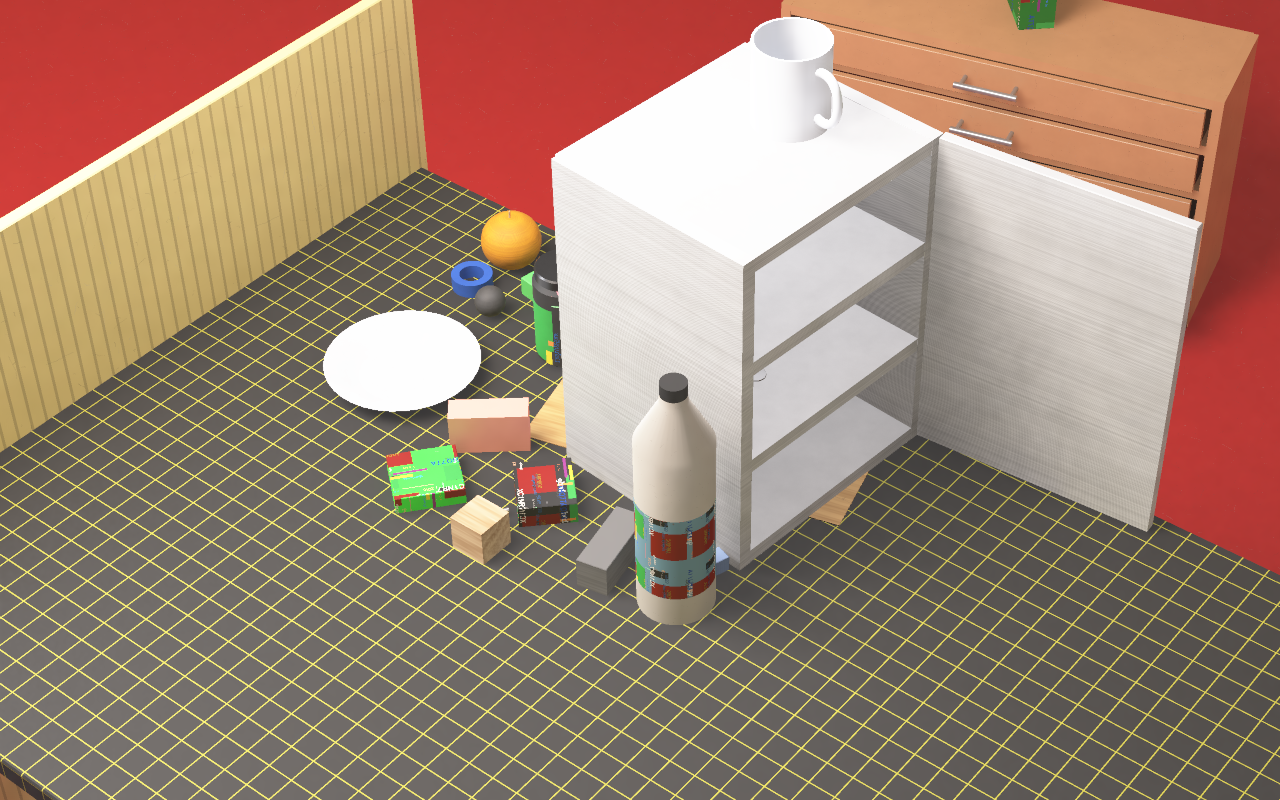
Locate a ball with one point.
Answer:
(490,301)

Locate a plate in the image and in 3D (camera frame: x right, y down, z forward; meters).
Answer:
(402, 360), at (-0.294, -0.049, 2.935)

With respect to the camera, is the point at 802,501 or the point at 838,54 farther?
the point at 838,54

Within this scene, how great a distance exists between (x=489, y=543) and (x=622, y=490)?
0.182 metres

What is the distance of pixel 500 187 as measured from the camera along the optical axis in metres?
4.399

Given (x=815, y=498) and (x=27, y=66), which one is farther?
(x=27, y=66)

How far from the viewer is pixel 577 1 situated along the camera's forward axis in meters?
4.894

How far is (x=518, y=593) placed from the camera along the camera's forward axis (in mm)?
2630

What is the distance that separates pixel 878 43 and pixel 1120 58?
398mm

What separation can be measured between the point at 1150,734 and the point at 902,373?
0.535 meters

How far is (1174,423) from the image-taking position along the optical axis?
386.2 centimetres

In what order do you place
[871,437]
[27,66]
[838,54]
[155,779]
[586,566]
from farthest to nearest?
1. [27,66]
2. [838,54]
3. [871,437]
4. [586,566]
5. [155,779]

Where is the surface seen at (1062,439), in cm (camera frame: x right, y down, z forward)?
(47.8, 4.5, 267.8)

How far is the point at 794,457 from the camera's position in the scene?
276.5 cm

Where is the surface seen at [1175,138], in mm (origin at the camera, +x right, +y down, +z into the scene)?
(862, -421, 3814)

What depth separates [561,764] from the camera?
2441 mm

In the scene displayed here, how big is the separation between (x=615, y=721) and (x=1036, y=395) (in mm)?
610

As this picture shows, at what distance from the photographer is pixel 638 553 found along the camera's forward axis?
255.3 centimetres

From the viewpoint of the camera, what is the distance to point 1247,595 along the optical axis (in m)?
2.606
